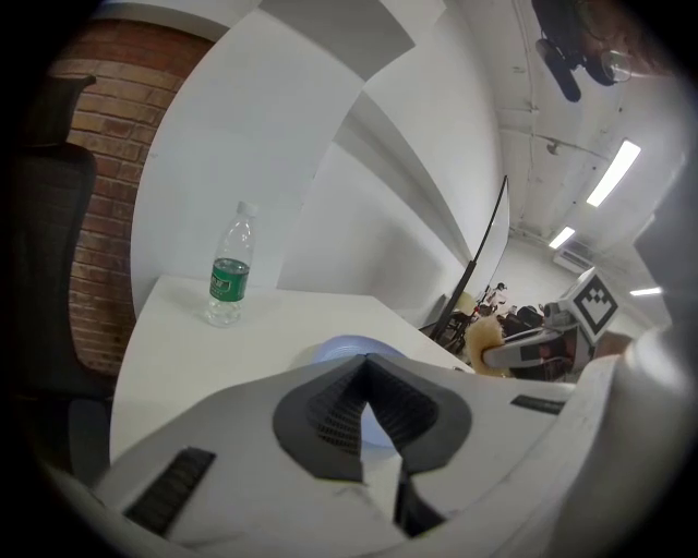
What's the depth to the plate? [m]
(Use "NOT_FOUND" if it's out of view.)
Approx. 0.359 m

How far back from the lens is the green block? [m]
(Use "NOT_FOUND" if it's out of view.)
NOT_FOUND

